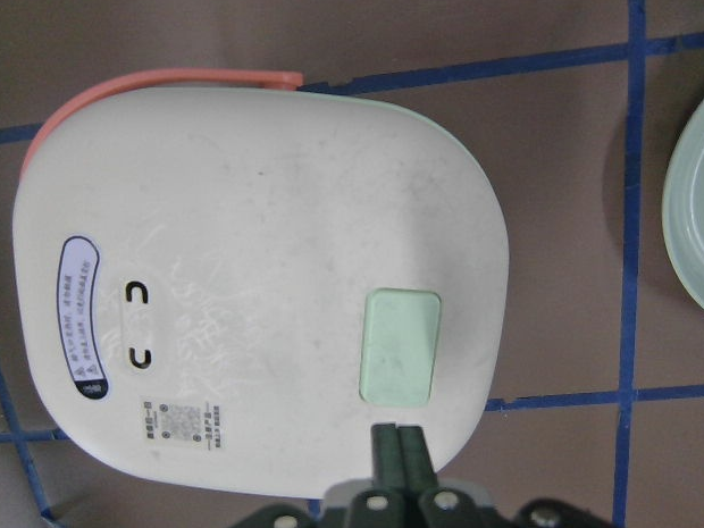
### What's the depth of pixel x=642, y=368 in this frame? I need it in millimetres.
Around 373 mm

### Now find how far pixel x=485, y=19 is from pixel x=642, y=368. I need it in millimetres.
Around 264 mm

### How far from pixel x=147, y=192 is pixel x=380, y=418? I need it in millimetres.
Around 114 mm

### Depth estimate for pixel x=380, y=418, please. I need it in millimetres.
Around 194 mm

### Please tell me the depth of pixel x=429, y=332 as seen from the camera. I need it in millimetres.
Around 181 mm

### Depth check: is pixel x=147, y=192 in front of pixel x=189, y=59 from the camera's point of view? (Y/N)
Y

### Please estimate how far pixel x=368, y=311 lies from pixel x=429, y=332. I need it in millimetres.
Around 22 mm

